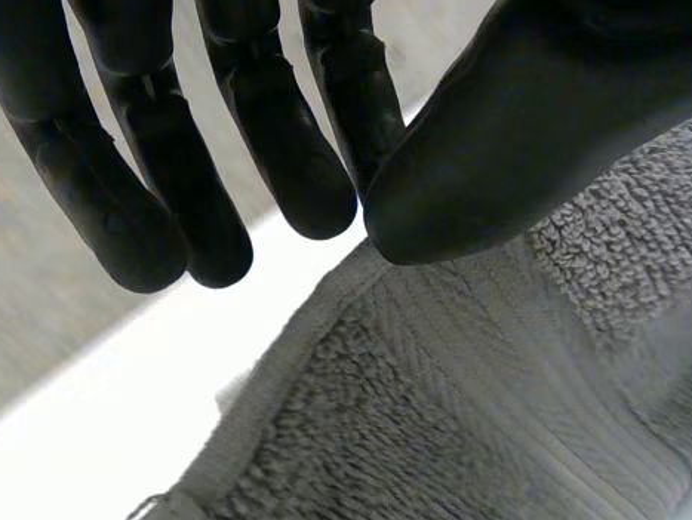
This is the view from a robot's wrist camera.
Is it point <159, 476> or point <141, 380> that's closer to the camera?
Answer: point <159, 476>
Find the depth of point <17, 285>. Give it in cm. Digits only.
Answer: 59.9
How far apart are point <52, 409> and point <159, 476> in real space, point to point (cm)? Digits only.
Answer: 22.2
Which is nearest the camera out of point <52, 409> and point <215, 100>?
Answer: point <52, 409>
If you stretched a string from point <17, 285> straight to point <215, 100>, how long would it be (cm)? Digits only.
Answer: 30.0
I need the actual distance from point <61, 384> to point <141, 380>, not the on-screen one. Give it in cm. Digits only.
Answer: 13.9
